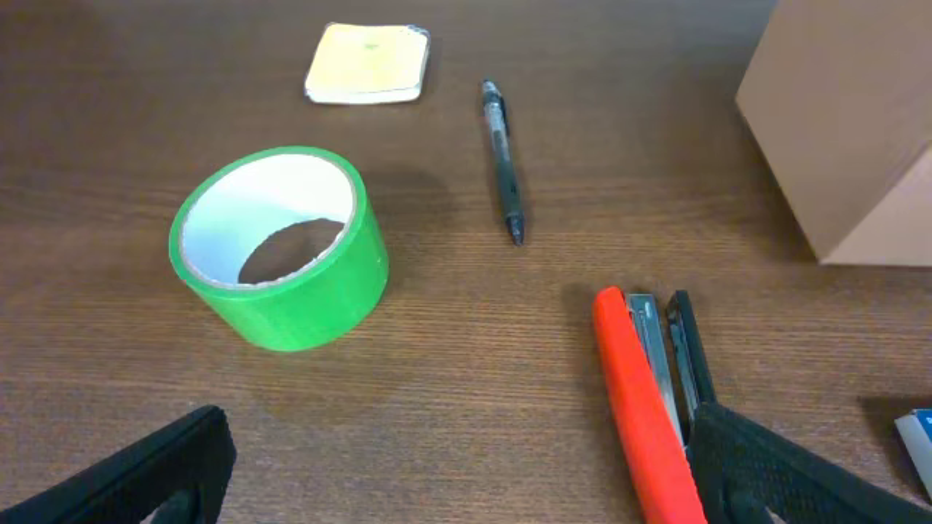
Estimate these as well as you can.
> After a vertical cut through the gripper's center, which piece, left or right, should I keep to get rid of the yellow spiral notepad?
right
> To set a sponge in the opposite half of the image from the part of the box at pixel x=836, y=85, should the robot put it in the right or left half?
left
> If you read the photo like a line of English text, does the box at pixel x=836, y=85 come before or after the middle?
after
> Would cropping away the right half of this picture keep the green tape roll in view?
yes
